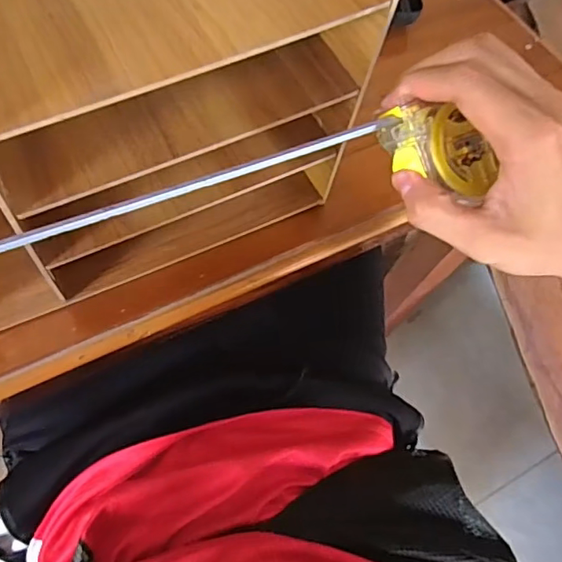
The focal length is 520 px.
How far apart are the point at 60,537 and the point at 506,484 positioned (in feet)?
3.052

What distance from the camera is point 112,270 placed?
40.2 cm

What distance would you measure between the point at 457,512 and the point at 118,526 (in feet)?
0.862

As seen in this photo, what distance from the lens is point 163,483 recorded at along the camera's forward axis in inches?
15.39

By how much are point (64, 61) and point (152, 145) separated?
0.074 metres

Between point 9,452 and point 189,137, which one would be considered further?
point 9,452

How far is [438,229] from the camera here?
27.8 centimetres

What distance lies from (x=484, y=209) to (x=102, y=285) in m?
0.275

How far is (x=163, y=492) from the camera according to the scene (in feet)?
1.272

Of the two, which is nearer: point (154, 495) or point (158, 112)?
point (158, 112)

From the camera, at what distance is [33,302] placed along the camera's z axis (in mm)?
396

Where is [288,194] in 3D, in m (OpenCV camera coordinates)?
(0.002, -0.074, 0.451)

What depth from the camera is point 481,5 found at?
60.6 cm

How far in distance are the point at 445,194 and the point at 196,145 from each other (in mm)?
145

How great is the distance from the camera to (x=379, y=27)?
309 millimetres

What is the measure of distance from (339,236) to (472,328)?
2.541 feet

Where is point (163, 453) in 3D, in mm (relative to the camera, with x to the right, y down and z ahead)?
(-97, 137, 409)

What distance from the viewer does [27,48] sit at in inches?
9.77

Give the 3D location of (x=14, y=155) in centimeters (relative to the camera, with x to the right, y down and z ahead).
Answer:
(-16.2, -7.6, 29.3)

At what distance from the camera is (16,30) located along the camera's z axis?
252 millimetres

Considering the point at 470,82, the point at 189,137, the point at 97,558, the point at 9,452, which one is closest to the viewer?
the point at 470,82

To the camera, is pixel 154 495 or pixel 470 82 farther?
pixel 154 495

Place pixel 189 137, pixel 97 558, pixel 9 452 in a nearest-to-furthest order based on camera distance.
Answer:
pixel 189 137 < pixel 97 558 < pixel 9 452
